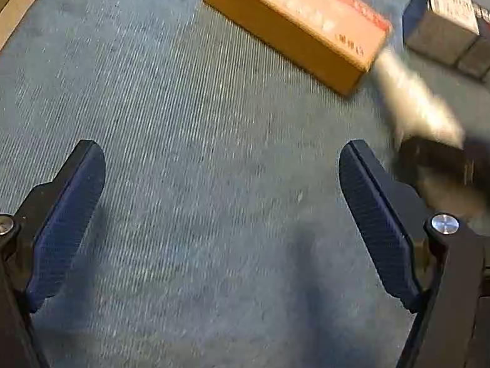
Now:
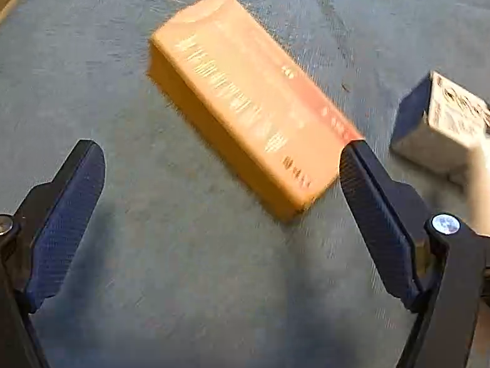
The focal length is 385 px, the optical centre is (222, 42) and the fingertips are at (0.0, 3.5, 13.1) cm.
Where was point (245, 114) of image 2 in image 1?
[300, 8]
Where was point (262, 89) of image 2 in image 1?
out of view
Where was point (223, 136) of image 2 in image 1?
[284, 27]
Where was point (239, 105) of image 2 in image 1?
[293, 2]
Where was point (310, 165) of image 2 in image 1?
[358, 39]
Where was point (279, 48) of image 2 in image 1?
out of view
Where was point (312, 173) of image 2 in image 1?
[362, 45]
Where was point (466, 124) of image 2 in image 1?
[460, 12]
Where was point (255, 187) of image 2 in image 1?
[314, 69]
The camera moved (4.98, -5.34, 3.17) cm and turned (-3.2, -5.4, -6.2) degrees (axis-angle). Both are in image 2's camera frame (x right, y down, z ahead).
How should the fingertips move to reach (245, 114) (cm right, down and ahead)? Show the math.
Same point in image 1: (300, 8)
Lens distortion: small
With the camera's turn undone = (300, 8) rotated by (3.2, 5.4, 6.2) degrees = (344, -4)
Parallax in y = -4 - 114 = -118 px
Pixels from centre = -4 - 42 = -46 px
Depth = (focal length * move down - pixels from centre * move ahead) / parallax = (385 * (-5.34) - (-46) * 3.17) / (-118) = (-2055.9 - (-145.82)) / (-118) = -1910.08 / (-118) = 16.2 cm
Right of the camera = (x - centre x) * depth / focal length = (245 - 222) * 16.2 / 385 = 1.0 cm
Down from the camera = (y - centre y) * depth / focal length = (114 - 42) * 16.2 / 385 = 3.0 cm
From the fingertips = (right, down, depth) - fingertips = (1.0, 3.0, 16.2) - (0.0, 3.5, 13.1) = (1.0, -0.5, 3.1) cm
Would closing now pinch that exact spot? no
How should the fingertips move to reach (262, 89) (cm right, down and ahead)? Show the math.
Same point in image 1: out of view, so can't triangulate
Depth ~ 16.7 cm
Right of the camera = (x - centre x) * depth / focal length = (262 - 222) * 16.7 / 385 = 1.7 cm
Down from the camera = (y - centre y) * depth / focal length = (89 - 42) * 16.7 / 385 = 2.0 cm
From the fingertips = (right, down, depth) - fingertips = (1.7, 2.0, 16.7) - (0.0, 3.5, 13.1) = (1.7, -1.5, 3.6) cm
Would closing now pinch that exact spot? no
